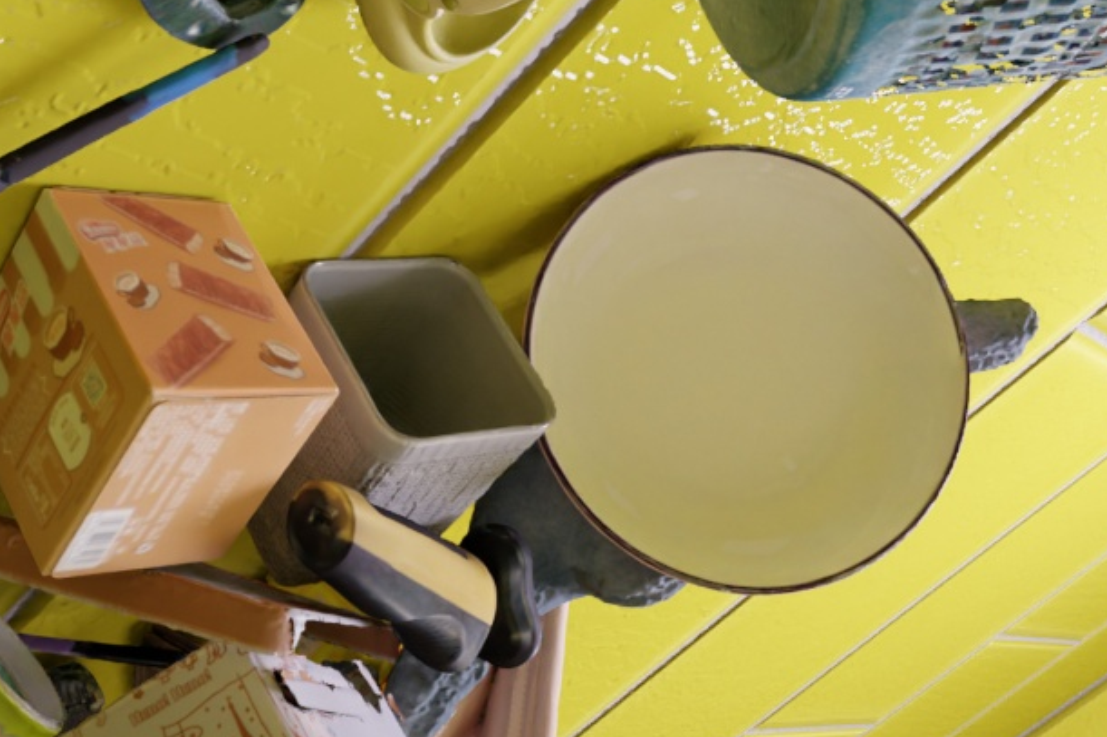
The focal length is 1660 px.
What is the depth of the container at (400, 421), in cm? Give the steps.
Endpoints: (315, 261), (313, 582)
True size ≈ 13.2 cm
Size in pixels = sqrt((315 - 313)^2 + (582 - 261)^2) = 321 px
Distance from the camera = focal length * true size / size in pixels = 1660 * 13.2 / 321 = 68.3 cm
